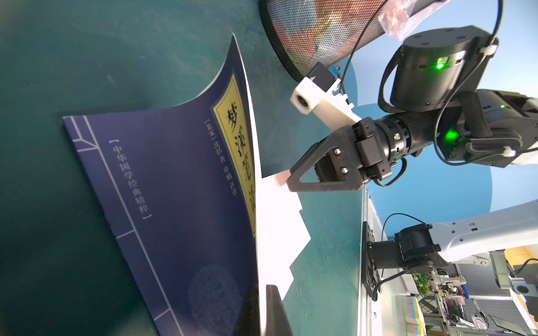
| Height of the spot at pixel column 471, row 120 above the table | 19.8 cm |
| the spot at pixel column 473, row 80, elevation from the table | 20.3 cm |
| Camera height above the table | 13.7 cm |
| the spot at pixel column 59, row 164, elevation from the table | 0.0 cm |
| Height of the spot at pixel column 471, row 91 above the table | 20.1 cm |
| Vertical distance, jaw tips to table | 6.7 cm |
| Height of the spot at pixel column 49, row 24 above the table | 0.0 cm |
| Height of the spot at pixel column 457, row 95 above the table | 19.0 cm |
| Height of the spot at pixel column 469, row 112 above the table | 19.8 cm |
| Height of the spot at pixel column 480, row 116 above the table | 20.4 cm |
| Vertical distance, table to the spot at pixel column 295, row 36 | 3.9 cm |
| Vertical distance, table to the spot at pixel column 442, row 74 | 18.1 cm |
